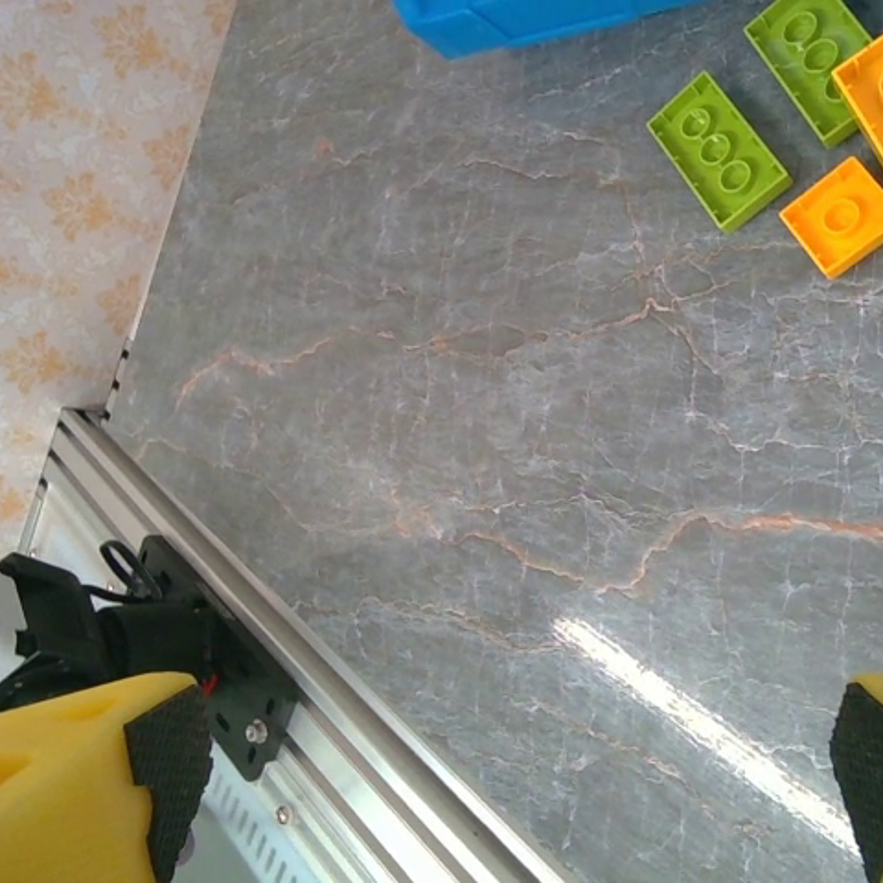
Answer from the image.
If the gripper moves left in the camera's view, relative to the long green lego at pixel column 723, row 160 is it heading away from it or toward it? Away from it.
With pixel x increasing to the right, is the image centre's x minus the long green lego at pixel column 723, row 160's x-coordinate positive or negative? Negative.
